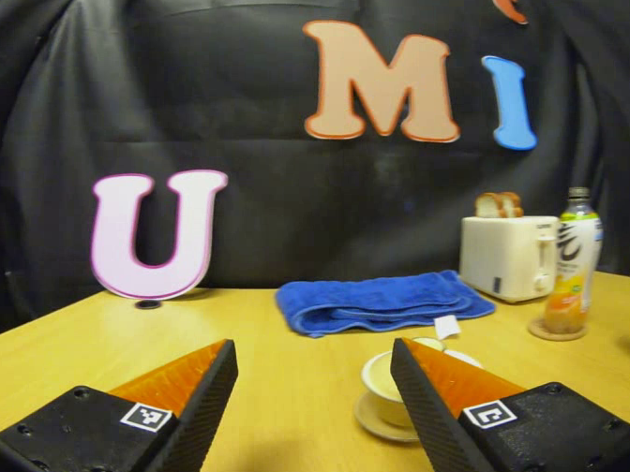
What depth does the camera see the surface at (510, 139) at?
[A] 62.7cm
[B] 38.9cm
[A] 62.7cm
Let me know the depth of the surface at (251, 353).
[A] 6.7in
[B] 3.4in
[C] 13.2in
[C] 13.2in
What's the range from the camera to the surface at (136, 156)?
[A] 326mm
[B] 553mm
[B] 553mm
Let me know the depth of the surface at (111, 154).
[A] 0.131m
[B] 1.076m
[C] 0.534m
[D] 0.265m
[C] 0.534m
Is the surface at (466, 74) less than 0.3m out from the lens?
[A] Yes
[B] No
[B] No
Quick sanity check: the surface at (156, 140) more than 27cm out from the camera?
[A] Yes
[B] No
[A] Yes
